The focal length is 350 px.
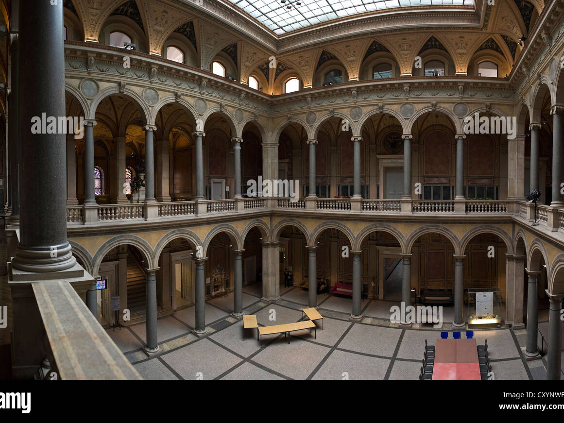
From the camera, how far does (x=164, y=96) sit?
15502 mm

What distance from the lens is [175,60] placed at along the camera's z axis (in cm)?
1689

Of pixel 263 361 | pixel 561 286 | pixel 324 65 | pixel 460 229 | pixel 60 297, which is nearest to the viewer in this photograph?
pixel 60 297

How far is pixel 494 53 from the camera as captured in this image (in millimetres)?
18575

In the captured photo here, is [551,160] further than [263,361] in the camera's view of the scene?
Yes

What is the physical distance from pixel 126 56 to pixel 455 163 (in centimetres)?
1791

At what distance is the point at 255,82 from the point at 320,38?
15.4 feet

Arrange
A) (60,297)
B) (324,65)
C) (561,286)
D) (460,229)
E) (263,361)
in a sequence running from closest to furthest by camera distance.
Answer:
1. (60,297)
2. (561,286)
3. (263,361)
4. (460,229)
5. (324,65)

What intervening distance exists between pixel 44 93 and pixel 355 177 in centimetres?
1640

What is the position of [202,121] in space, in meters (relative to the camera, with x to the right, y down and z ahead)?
(-3.88, -4.42, 17.01)

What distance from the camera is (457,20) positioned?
17401mm

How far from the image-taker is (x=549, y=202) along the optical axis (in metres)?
20.5

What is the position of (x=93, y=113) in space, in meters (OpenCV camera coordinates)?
(-7.39, -3.83, 13.53)

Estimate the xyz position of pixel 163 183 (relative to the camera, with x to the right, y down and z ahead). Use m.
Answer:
(-7.14, -1.67, 20.96)

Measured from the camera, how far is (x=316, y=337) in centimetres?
1642

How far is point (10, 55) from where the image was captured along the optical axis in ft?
32.2

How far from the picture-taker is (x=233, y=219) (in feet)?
61.3

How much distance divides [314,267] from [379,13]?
45.3ft

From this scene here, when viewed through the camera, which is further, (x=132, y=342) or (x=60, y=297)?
(x=132, y=342)

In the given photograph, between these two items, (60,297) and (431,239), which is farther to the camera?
(431,239)

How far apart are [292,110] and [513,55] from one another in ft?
37.8

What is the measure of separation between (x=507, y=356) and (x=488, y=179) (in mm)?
10584

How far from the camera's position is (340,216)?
62.9 feet
